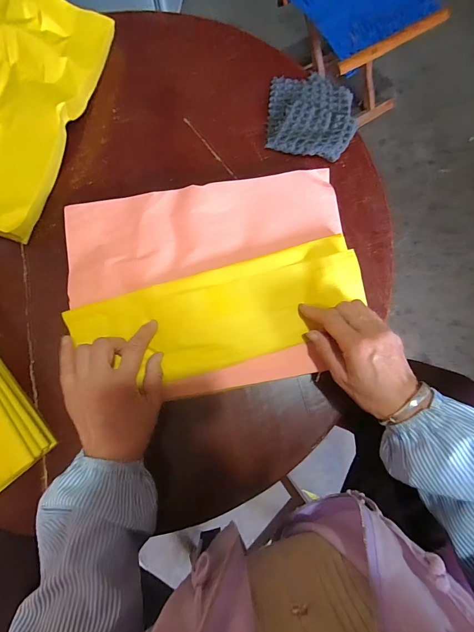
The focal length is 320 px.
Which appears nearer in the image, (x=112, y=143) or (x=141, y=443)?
(x=141, y=443)

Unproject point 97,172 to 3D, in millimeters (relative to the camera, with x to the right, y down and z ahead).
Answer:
(-201, -208, 462)

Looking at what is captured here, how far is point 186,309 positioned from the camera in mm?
391

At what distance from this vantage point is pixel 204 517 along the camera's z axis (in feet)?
1.338

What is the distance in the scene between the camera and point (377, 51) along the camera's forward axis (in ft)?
2.455

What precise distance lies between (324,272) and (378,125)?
1007 millimetres

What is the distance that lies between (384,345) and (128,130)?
1.500 feet

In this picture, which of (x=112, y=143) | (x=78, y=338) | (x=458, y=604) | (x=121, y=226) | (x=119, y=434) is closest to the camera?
(x=458, y=604)

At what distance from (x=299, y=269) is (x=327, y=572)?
0.984 ft

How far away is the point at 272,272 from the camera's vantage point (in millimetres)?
396

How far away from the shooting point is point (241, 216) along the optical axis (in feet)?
1.375

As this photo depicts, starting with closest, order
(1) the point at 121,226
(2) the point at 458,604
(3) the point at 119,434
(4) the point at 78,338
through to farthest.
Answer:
(2) the point at 458,604, (3) the point at 119,434, (4) the point at 78,338, (1) the point at 121,226

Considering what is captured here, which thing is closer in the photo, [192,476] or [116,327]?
[116,327]

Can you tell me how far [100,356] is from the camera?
33.7 centimetres

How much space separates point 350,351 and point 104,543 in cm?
29.8

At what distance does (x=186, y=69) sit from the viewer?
49.6cm

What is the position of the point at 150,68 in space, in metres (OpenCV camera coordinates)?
(-0.134, -0.383, 0.494)

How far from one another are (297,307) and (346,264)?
0.079 metres

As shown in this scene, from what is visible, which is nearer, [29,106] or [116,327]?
[116,327]

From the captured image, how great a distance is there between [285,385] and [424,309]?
2.727 feet

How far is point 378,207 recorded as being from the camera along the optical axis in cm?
45.3

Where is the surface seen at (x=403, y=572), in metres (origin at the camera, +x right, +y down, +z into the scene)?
(0.115, 0.178, 0.220)

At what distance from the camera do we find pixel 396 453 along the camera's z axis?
325 millimetres
